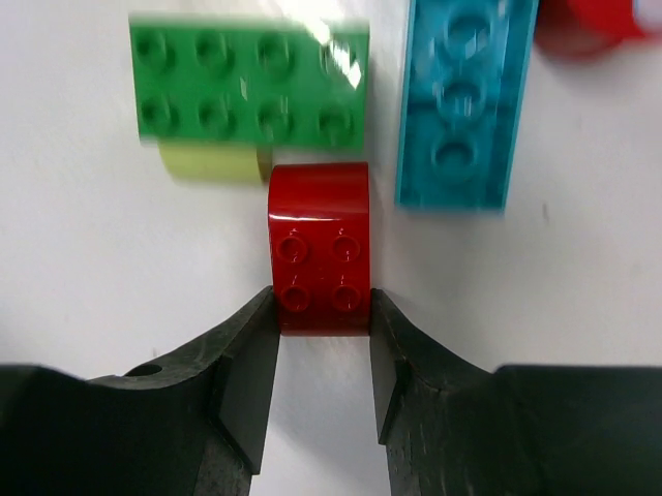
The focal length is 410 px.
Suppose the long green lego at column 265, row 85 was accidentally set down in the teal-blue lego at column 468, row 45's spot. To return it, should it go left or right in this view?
left
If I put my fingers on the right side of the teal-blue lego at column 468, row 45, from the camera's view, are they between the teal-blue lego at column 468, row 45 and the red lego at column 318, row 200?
no
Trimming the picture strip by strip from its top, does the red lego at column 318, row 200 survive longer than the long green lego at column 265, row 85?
yes
